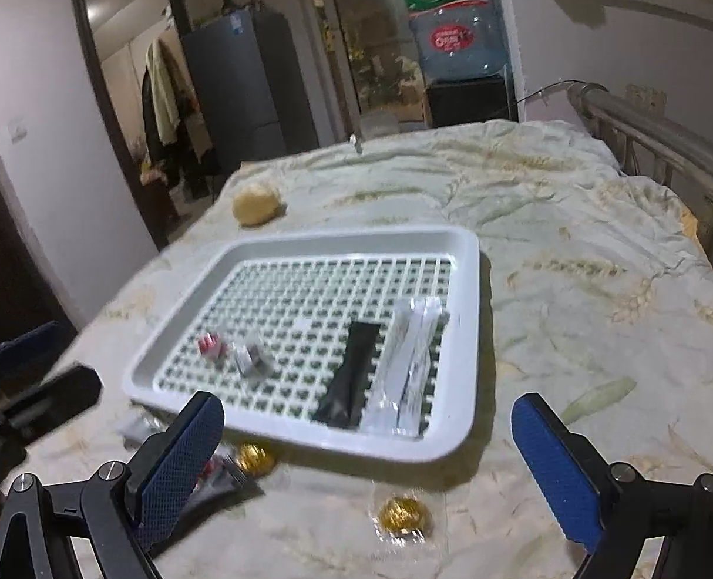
[request] Please report how much more distance separates the camera from the fridge seen at <244, 83> than from the grey candy seen at <252, 359>. Answer in centimetres.
[reply] 151.5
[request] What distance separates the black sachet seen at <349, 377> from the camera (centimetres)?
[reply] 25.8
[request] Distance of the red candy seen at <211, 344> from the lens (centimetres)?
[reply] 31.2
[request] distance from camera to the bread roll seen at <257, 205> (centimetres)?
[reply] 55.7
[request] What's the 3D distance the fridge seen at <244, 83> to the red candy seen at <211, 344> (centimetres)?
[reply] 202.4
[request] Could you estimate how far the surface at <395, 81> is from the camera (centimetres)?
[reply] 243.9
[request] Of the two, the surface at <343, 102> and the surface at <522, 167>, which one is farther back?
[reply] surface at <343, 102>
